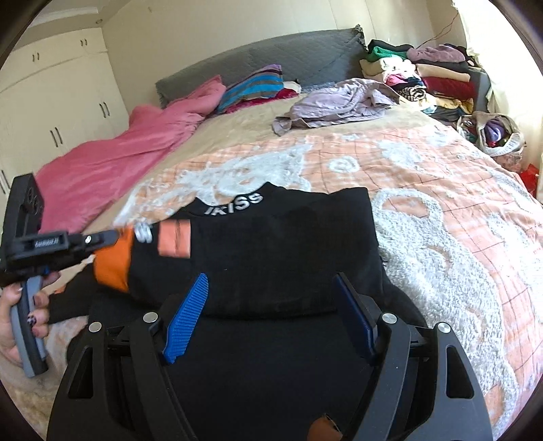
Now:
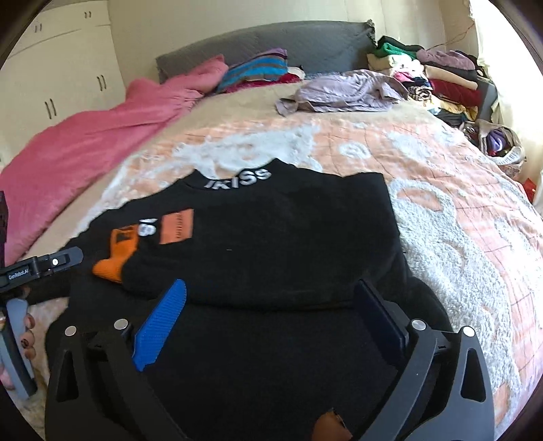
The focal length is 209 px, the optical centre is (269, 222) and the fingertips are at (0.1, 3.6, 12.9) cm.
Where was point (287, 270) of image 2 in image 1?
[275, 283]
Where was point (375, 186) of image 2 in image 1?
[358, 201]
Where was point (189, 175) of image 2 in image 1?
[191, 202]
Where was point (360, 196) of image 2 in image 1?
[343, 212]
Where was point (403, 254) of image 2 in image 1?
[383, 264]
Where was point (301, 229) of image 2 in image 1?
[289, 246]
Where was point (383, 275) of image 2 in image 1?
[361, 284]
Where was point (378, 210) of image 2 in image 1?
[359, 224]
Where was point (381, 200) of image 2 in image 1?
[362, 214]
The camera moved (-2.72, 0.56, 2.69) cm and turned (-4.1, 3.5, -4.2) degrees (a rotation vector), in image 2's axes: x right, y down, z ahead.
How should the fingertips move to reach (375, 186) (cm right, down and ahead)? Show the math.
Same point in image 1: (358, 201)
Lens distortion: too large to triangulate
Depth by eye ≈ 21.9 cm
Right of the camera ≈ 12.3 cm
Down from the camera ≈ -4.2 cm
From the fingertips = (right, down, depth) - fingertips = (12.3, -4.2, 21.9) - (0.1, 3.6, 12.9) = (12.2, -7.8, 9.0) cm
Between the fingers? no
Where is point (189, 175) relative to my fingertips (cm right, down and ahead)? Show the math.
Same point in image 1: (191, 202)
Lens distortion: too large to triangulate
Depth by eye ≈ 30.7 cm
Right of the camera ≈ -12.7 cm
Down from the camera ≈ -7.5 cm
From the fingertips = (right, down, depth) - fingertips = (-12.7, -7.5, 30.7) - (0.1, 3.6, 12.9) = (-12.8, -11.1, 17.8) cm
Between the fingers? no
